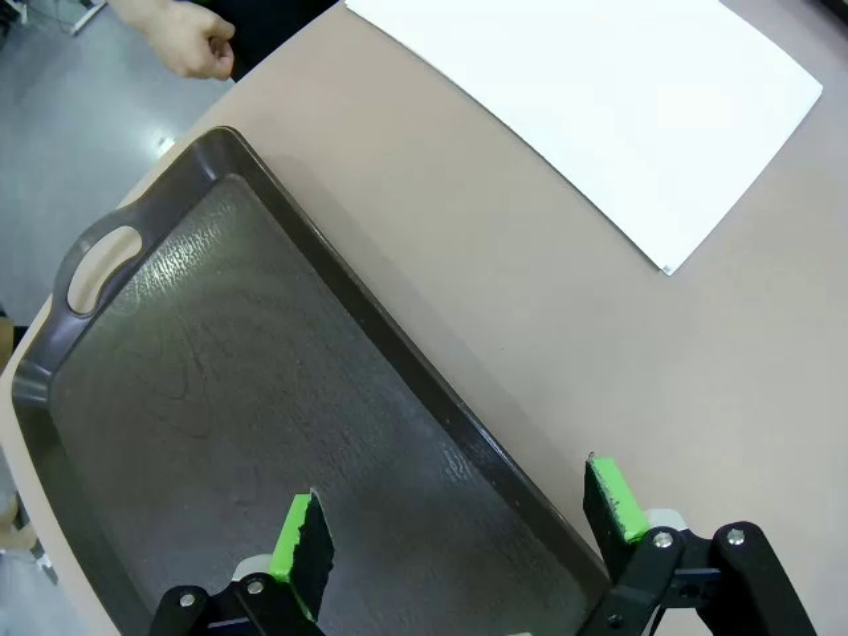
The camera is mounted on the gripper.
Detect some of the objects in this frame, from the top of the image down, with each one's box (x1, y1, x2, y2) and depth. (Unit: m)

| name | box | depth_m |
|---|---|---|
| white paper sheet | [347, 0, 822, 274] | 0.242 |
| dark brown serving tray | [13, 129, 606, 636] | 0.257 |

